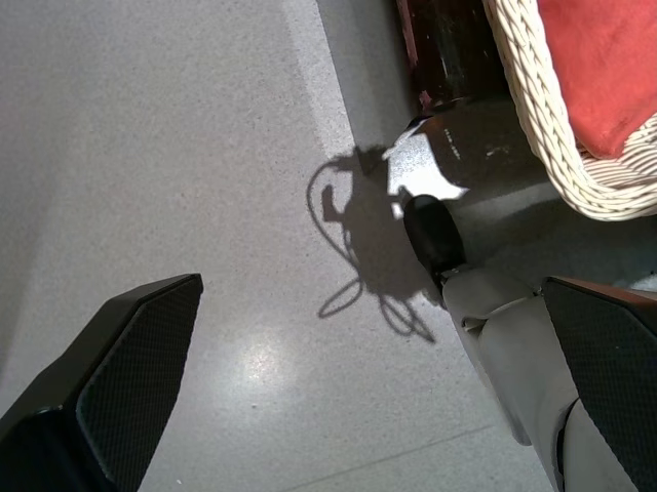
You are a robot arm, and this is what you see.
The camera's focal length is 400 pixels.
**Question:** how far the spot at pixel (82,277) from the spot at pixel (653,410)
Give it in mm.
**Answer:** Around 810 mm, point to point.

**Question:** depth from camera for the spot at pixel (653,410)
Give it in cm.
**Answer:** Around 7.3 cm.

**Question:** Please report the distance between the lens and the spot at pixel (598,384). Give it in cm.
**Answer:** It's about 8.7 cm away.

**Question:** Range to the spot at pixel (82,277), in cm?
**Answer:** Its depth is about 71.5 cm.

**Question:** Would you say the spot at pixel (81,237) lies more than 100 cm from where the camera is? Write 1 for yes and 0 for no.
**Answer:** 0

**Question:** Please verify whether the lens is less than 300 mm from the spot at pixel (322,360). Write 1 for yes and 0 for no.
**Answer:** 0

